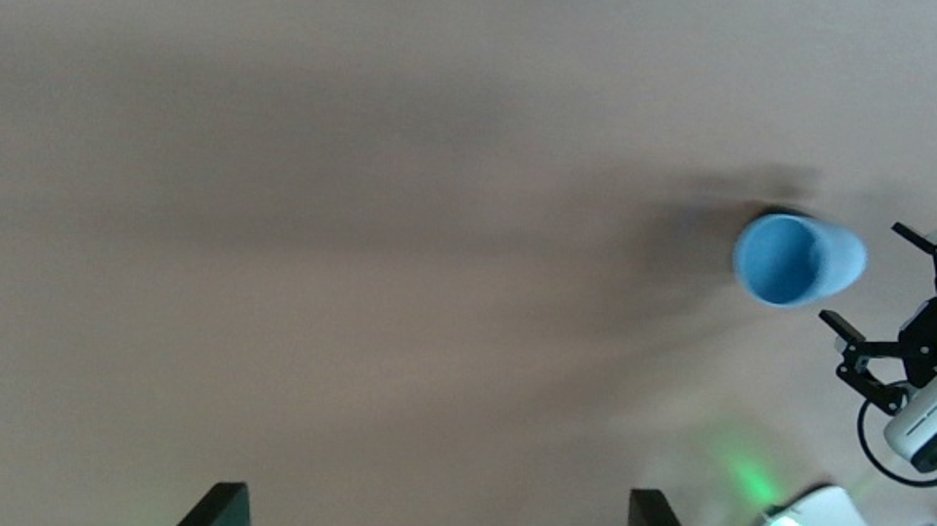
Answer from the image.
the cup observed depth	22 in
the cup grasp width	3 in
